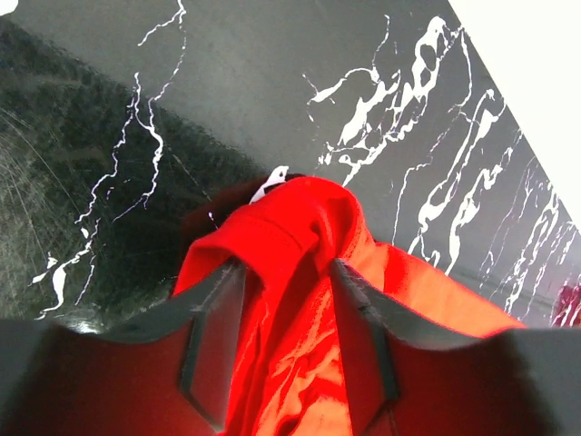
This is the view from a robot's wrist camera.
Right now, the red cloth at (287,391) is 69 millimetres from the gripper tips.
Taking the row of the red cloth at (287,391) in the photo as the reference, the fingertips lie above it.
